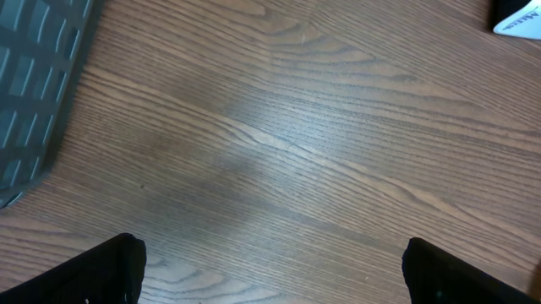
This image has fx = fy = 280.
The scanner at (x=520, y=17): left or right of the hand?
Right.

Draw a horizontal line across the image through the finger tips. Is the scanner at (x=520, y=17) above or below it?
Above.

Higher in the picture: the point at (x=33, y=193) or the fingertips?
The point at (x=33, y=193).

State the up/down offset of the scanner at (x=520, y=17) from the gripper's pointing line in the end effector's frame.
Up by 74 mm.

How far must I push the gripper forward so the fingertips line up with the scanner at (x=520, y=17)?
254 mm.

